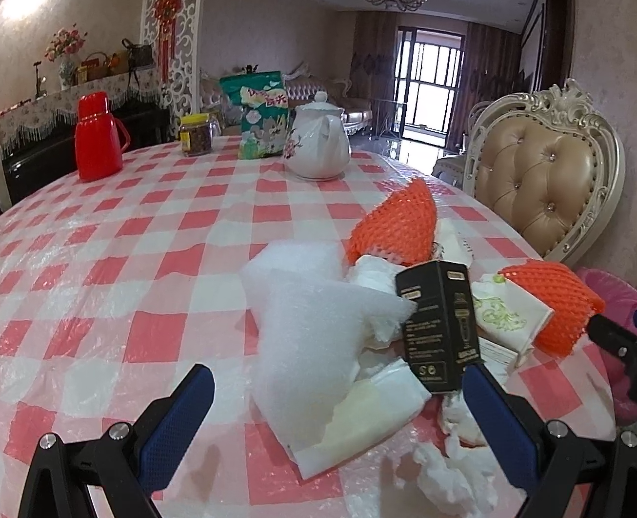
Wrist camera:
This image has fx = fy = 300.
**Give the range difference of the white teapot seen at x=319, y=142 relative to the spot at pixel x=245, y=328.
(A) 8 cm
(B) 25 cm
(C) 15 cm**
(B) 25 cm

**Give the range difference of the spot at pixel x=381, y=108 relative to the checked table seen at x=97, y=264.
(A) 265 cm
(B) 475 cm
(C) 853 cm**
(B) 475 cm

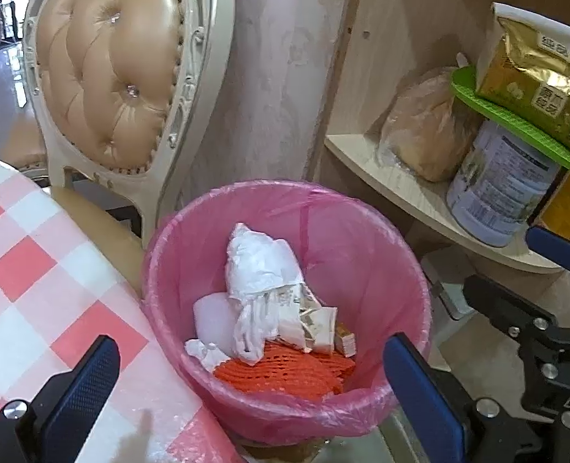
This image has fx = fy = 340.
**Give the range difference of the spot at pixel x=239, y=123 relative to the spot at pixel x=335, y=207.
(A) 14 cm
(B) 65 cm
(C) 30 cm**
(A) 14 cm

**Give the range difference of the spot at pixel x=107, y=459 relative to the spot at pixel x=59, y=392.
(A) 13 cm
(B) 6 cm
(C) 19 cm
(D) 8 cm**
(D) 8 cm

